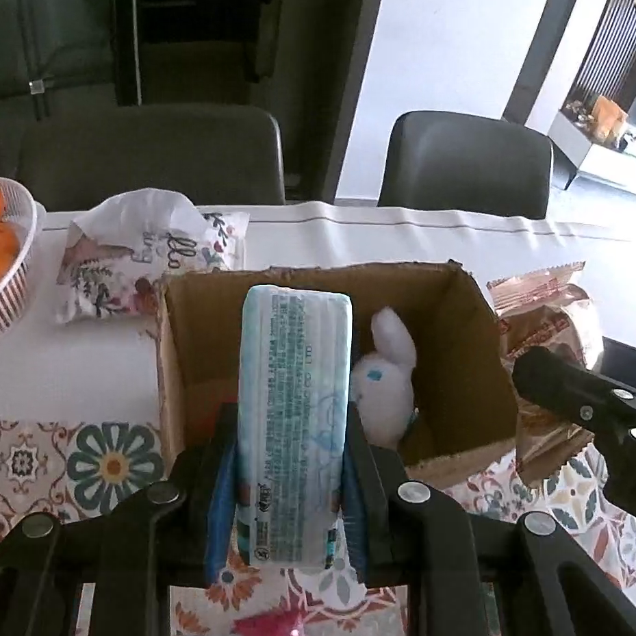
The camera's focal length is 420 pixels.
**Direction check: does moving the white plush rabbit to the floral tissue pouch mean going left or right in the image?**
left

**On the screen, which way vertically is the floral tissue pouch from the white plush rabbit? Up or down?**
up

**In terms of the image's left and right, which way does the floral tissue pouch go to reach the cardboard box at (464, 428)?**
right

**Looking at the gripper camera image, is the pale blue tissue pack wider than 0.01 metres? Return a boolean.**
true

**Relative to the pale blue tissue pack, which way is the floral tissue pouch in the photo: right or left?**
left

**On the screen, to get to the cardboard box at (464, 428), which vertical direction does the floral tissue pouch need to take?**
down

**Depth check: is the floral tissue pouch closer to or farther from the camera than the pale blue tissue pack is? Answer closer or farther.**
farther

